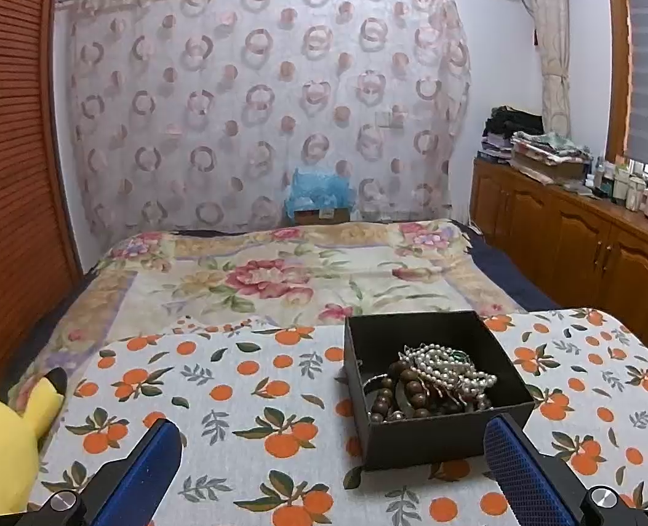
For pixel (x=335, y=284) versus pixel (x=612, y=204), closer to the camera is pixel (x=335, y=284).
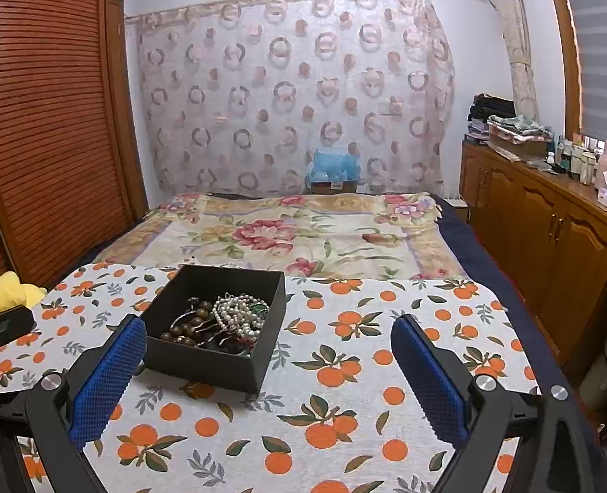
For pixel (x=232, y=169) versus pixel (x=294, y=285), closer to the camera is pixel (x=294, y=285).
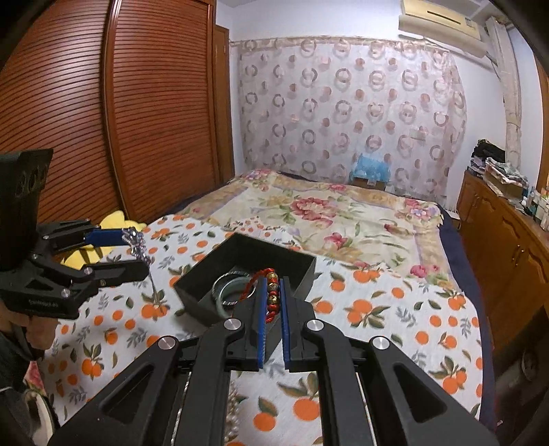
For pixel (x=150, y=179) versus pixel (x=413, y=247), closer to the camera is pixel (x=413, y=247).
